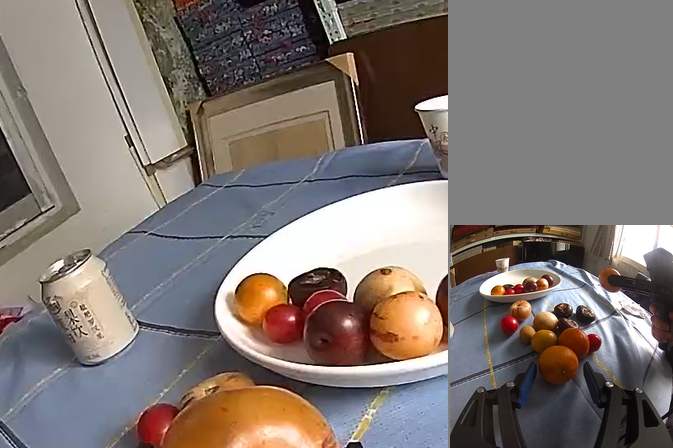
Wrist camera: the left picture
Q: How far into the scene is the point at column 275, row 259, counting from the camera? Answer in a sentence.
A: The z-distance from the camera to the point at column 275, row 259 is 0.42 m.
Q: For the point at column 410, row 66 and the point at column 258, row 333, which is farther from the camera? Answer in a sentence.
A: Between the point at column 410, row 66 and the point at column 258, row 333, the object deeper in the scene is the point at column 410, row 66.
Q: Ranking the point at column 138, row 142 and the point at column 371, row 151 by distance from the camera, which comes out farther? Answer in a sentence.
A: Comparing the point at column 371, row 151 and the point at column 138, row 142, the more distant object is the point at column 138, row 142.
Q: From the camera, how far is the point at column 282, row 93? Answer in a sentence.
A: Along the camera's viewing axis, the point at column 282, row 93 is 1.56 m out.
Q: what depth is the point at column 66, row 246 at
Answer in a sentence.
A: The estimated depth of the point at column 66, row 246 from the camera is 1.56 m.
